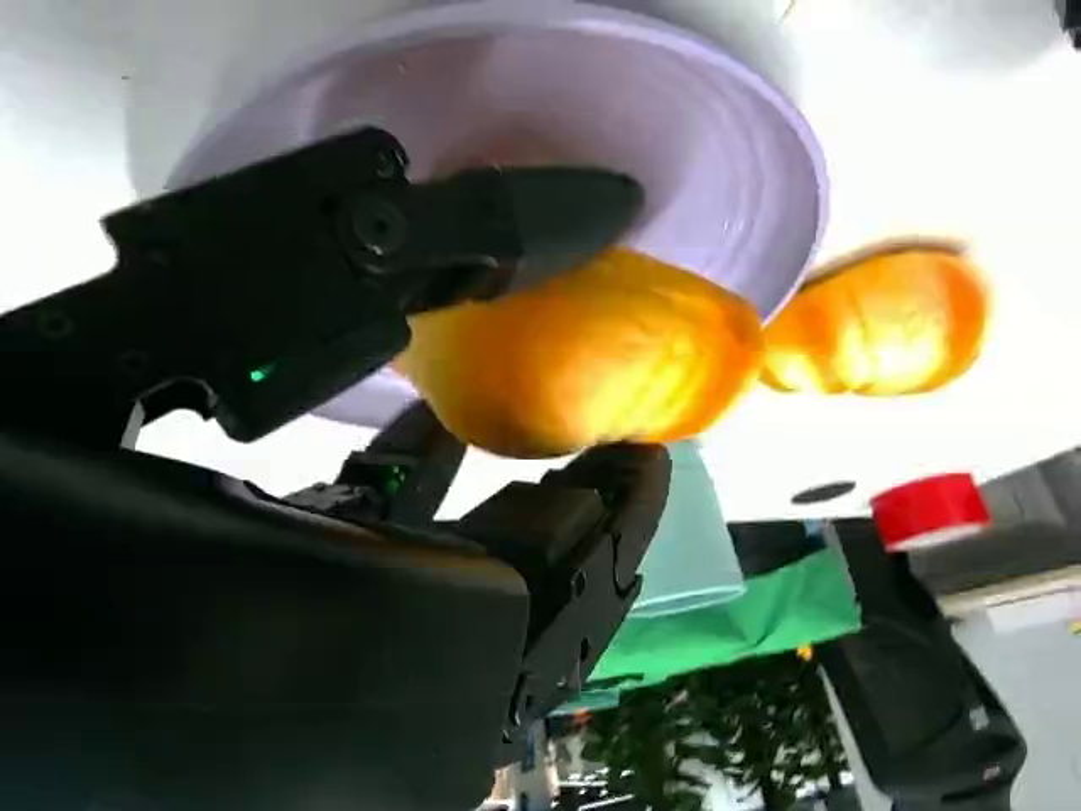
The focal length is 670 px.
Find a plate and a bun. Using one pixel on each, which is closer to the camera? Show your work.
Plate: pixel (659, 117), depth ≈ 17.5 cm
Bun: pixel (879, 320), depth ≈ 25.6 cm
Depths: 17.5 < 25.6
Answer: plate
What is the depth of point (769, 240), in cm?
21.1
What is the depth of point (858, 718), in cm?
113.9
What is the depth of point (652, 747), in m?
3.756
